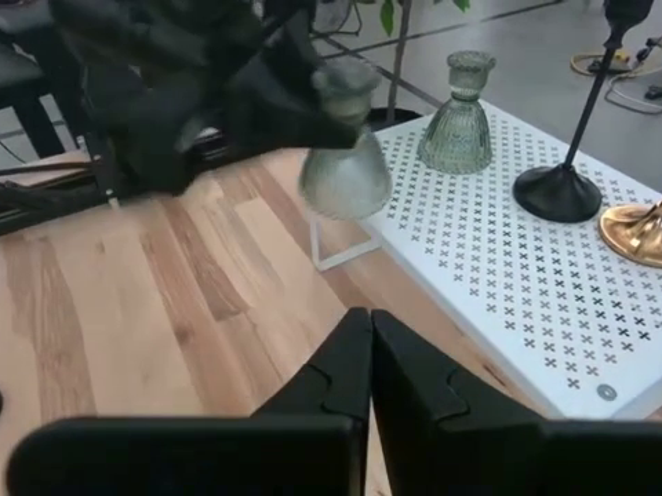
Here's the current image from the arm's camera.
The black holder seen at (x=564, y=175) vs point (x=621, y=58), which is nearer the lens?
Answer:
Should be the black holder seen at (x=564, y=175).
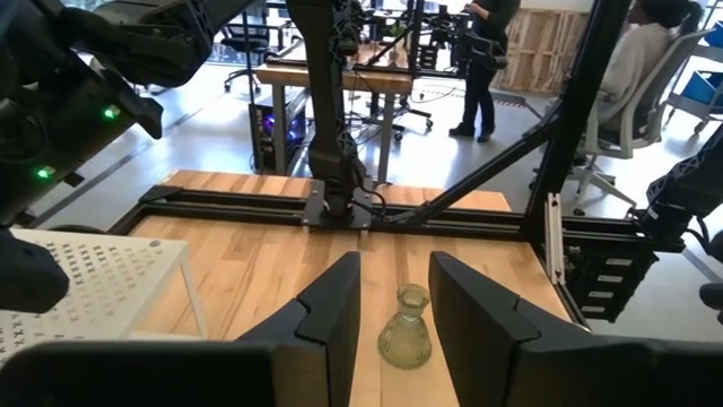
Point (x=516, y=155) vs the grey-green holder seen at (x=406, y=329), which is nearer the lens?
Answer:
Should be the grey-green holder seen at (x=406, y=329).
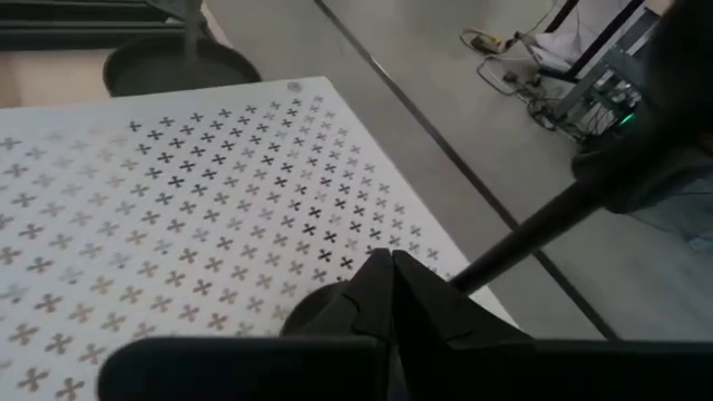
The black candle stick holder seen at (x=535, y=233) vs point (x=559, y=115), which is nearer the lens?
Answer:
Should be the black candle stick holder seen at (x=535, y=233).
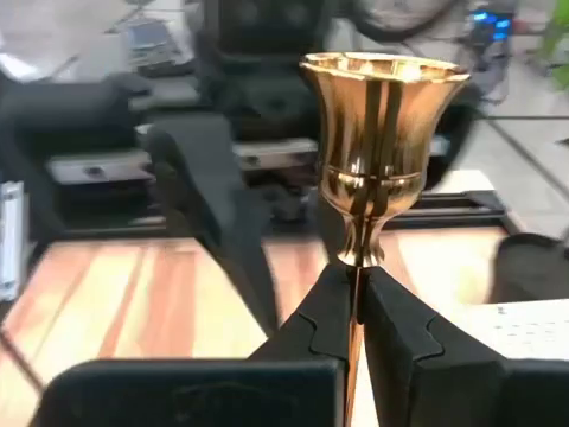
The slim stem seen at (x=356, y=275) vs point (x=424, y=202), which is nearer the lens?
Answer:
Should be the slim stem seen at (x=356, y=275).
